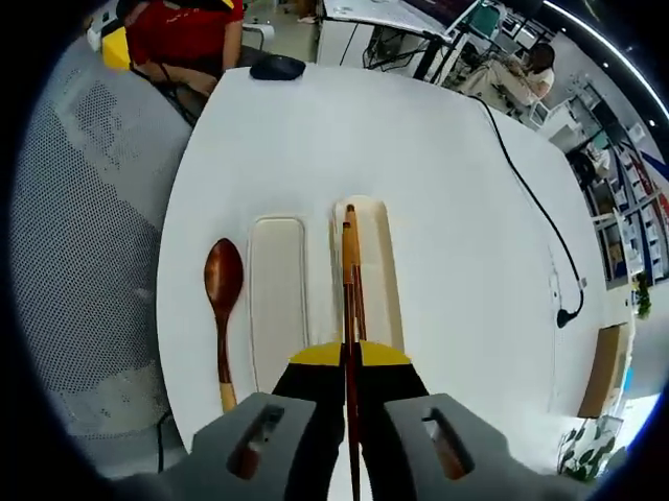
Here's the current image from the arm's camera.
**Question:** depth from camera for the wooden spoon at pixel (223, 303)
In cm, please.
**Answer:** 17.0cm

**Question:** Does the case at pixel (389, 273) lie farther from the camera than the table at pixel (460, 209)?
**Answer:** No

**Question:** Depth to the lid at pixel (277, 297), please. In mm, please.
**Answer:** 191mm

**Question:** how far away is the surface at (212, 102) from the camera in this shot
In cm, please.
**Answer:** 25.3cm

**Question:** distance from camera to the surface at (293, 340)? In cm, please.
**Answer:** 18.1cm

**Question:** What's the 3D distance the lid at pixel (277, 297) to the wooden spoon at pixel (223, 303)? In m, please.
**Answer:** 0.051m

